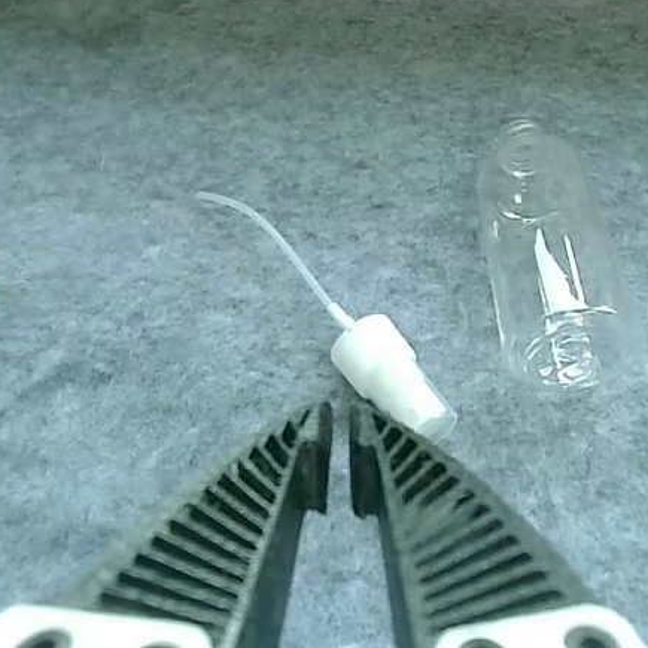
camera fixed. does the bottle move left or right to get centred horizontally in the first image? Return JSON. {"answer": "left"}
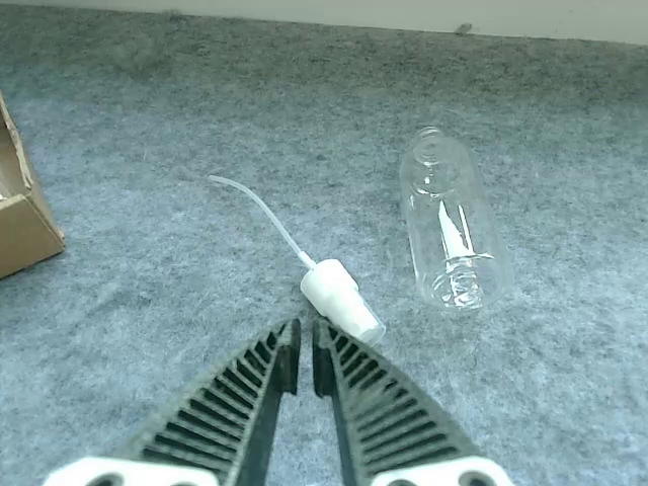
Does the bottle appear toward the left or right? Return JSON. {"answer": "right"}
